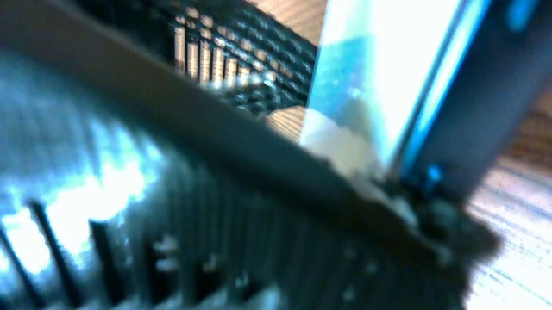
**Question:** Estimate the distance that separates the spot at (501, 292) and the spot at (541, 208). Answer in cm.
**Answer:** approximately 3.9 cm

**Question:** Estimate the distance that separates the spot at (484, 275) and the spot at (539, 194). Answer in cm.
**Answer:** approximately 4.2 cm

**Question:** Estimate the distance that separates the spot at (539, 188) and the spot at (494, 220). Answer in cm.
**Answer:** approximately 2.0 cm

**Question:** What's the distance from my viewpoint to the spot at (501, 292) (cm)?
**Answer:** approximately 10.9 cm

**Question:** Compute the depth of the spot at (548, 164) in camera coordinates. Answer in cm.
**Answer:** approximately 9.0 cm

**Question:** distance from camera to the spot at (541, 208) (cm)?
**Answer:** approximately 9.4 cm

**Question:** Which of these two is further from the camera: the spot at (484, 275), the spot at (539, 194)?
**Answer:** the spot at (484, 275)

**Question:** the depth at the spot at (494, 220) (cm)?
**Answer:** approximately 10.7 cm

